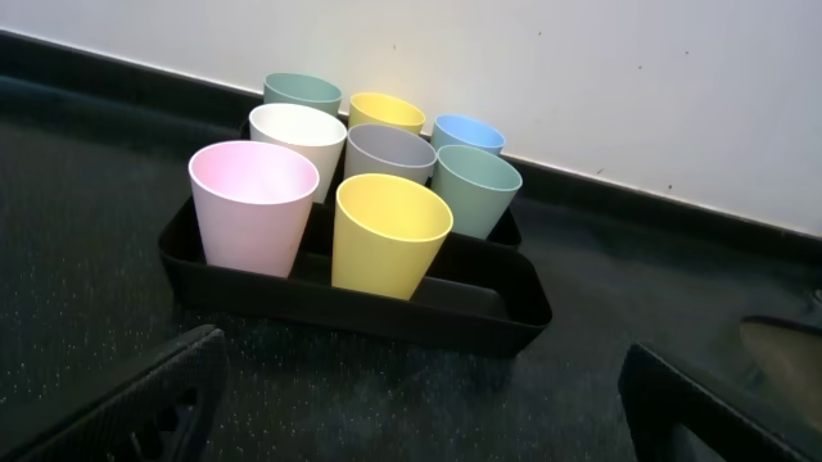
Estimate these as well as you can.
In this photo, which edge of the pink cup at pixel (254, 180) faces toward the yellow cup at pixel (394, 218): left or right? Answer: right
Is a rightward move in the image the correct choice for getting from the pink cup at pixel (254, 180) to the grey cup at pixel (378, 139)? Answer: yes
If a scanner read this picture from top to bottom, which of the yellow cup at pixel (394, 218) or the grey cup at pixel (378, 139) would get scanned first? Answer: the grey cup
